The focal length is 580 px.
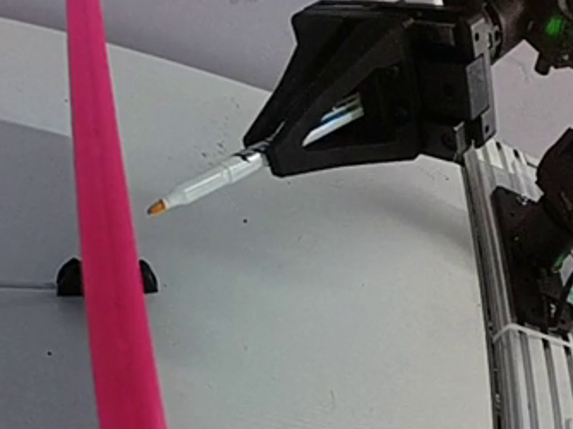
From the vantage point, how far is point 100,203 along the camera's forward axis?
0.199 feet

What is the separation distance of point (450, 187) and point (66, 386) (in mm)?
486

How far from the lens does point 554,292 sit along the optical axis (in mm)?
572

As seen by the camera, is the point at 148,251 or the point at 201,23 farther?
the point at 201,23

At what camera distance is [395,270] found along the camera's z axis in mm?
538

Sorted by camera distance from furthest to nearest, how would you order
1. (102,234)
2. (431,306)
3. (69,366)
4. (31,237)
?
(431,306), (31,237), (69,366), (102,234)

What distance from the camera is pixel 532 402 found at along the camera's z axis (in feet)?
1.538

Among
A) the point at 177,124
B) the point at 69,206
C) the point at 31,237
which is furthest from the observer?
the point at 177,124

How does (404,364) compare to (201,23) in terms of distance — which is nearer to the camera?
(404,364)

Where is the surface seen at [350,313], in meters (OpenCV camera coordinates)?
(0.054, 0.081, 0.481)

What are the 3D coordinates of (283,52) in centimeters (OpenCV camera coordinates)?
(0.0, -19.5, 68.9)

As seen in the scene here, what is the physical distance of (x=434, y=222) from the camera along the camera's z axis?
61.4cm

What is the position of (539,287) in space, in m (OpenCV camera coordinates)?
(0.266, 0.069, 0.571)

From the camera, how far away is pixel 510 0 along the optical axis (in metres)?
0.301

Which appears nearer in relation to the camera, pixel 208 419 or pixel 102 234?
pixel 102 234

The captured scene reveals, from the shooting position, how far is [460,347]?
19.56 inches

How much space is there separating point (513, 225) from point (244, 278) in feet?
1.071

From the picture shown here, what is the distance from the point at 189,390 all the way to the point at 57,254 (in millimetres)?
148

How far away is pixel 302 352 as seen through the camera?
0.436 metres

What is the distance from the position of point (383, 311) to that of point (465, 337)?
85mm

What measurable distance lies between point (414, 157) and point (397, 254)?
29.6 cm

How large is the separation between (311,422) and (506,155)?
1.620 ft

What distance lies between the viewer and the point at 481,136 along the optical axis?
26.2 cm
